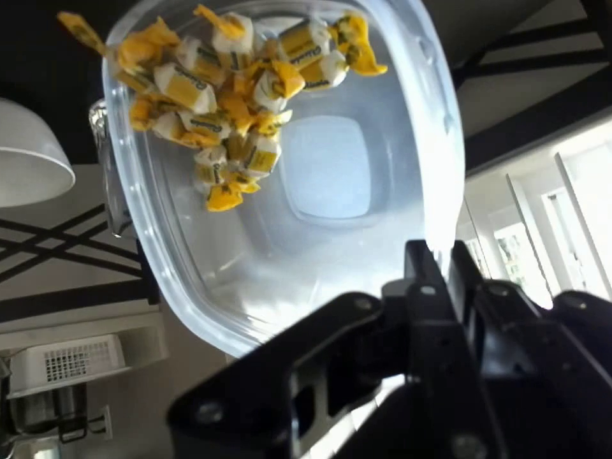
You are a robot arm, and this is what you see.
At what distance from the camera does the translucent plastic bowl appear? [centimetres] Number only.
22.1

To pick up the white basket, how wide is it across? [centimetres] Number only.
11.5

In this picture, how far from the camera is the white basket? [centimetres] Number only.
120.2

